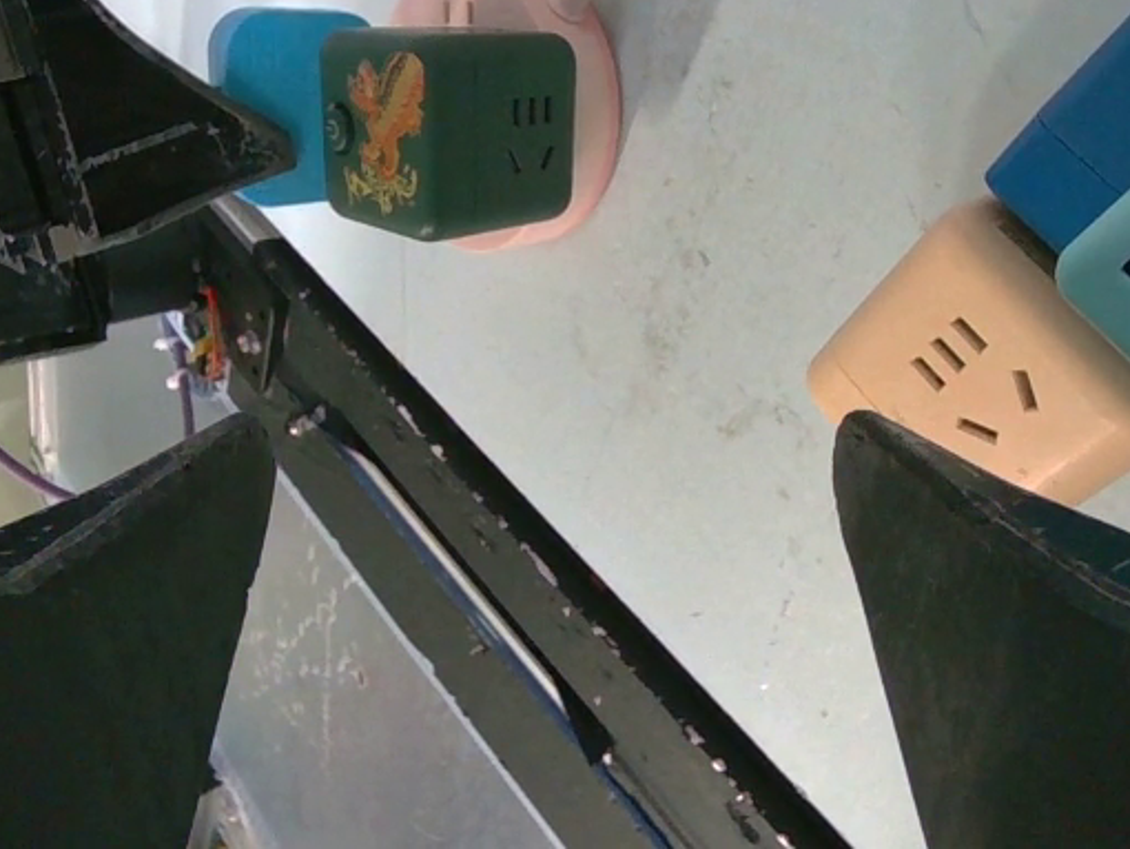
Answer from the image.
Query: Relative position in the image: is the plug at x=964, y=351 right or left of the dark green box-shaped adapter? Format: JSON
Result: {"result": "right"}
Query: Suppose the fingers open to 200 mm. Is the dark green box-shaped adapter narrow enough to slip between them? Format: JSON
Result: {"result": true}
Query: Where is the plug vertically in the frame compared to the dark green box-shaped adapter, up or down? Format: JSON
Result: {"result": "down"}
